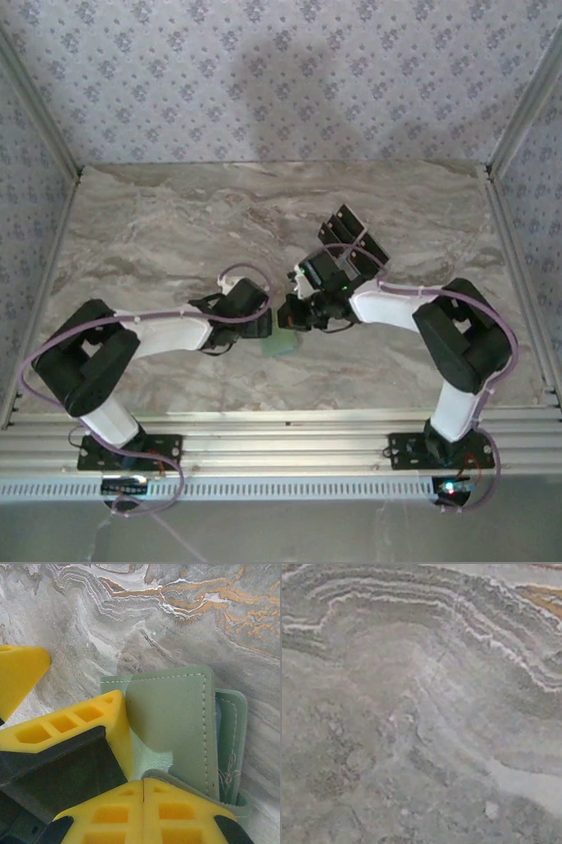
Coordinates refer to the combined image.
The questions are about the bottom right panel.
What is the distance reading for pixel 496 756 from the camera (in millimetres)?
98

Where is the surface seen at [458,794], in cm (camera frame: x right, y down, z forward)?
(0.6, 1.6, 9.8)

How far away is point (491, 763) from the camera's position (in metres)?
0.098

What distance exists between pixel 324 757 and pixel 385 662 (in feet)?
0.063

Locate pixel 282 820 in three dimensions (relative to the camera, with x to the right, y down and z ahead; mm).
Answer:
(-23, 20, 99)

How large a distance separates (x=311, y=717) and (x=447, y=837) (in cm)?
3.1

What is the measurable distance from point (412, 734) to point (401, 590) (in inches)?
1.00

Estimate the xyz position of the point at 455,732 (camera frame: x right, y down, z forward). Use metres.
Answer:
(0.006, 0.005, 0.099)

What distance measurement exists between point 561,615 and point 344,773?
0.154ft

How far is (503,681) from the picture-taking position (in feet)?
0.325

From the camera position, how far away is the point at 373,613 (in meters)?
0.101

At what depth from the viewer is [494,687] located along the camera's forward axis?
0.325 ft

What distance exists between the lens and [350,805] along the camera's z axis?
9.9 cm

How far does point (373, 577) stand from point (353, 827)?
43 mm

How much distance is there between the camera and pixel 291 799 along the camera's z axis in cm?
9.9

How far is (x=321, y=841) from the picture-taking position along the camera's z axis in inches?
3.87

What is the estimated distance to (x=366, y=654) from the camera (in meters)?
0.101
